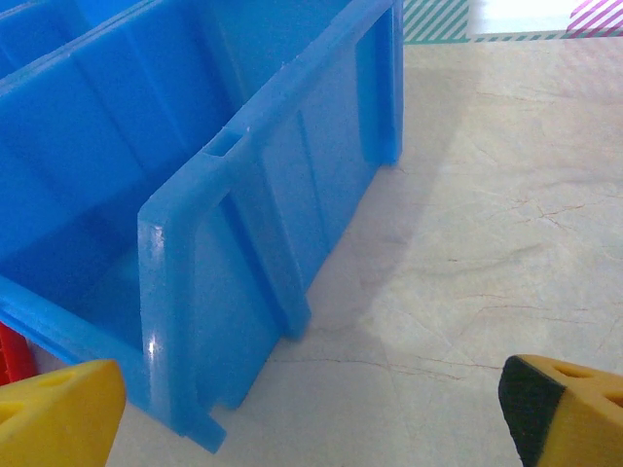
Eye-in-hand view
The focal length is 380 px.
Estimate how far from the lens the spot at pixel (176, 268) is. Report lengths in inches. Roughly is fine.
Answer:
4
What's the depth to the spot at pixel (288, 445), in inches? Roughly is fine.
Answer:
6
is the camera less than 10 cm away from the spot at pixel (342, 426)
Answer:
No.
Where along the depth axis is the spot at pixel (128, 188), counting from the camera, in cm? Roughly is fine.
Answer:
24
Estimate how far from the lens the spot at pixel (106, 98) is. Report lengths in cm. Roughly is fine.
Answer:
21
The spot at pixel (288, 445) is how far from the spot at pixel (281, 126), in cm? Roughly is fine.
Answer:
13
